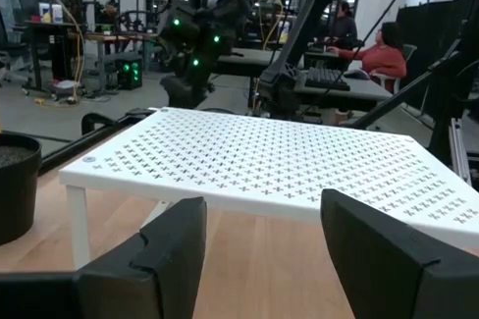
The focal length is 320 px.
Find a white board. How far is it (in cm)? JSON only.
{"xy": [288, 162], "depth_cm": 28.5}
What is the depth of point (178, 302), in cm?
7.3
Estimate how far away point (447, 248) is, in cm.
6.4
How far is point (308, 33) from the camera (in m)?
0.689
